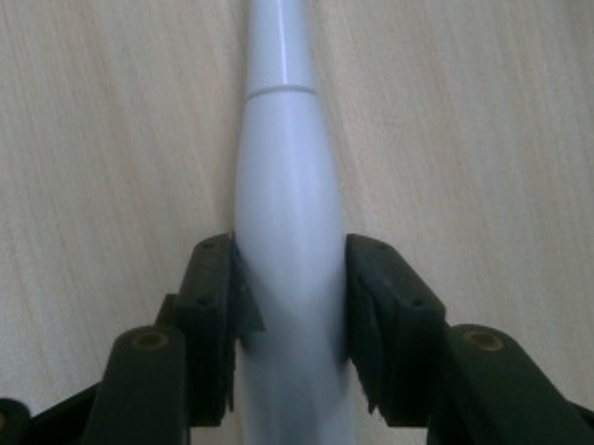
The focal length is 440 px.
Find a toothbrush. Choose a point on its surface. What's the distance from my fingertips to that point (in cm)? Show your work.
Where the fingertips would meet: at (283, 265), depth ~ 11.2 cm
Toothbrush: at (288, 234), depth ~ 8.3 cm
Ahead = object depth - fingertip depth = 8.3 - 11.2 = -2.9 cm
Right of the fingertips ~ -0.1 cm
Down from the fingertips ~ -0.7 cm
Distance = sqrt(ahead**2 + right**2 + down**2) = sqrt((-2.9)**2 + (-0.1)**2 + (-0.7)**2) = 3.0 cm
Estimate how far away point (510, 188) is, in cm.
11.6
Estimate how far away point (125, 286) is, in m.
0.12
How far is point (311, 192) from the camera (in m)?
0.08
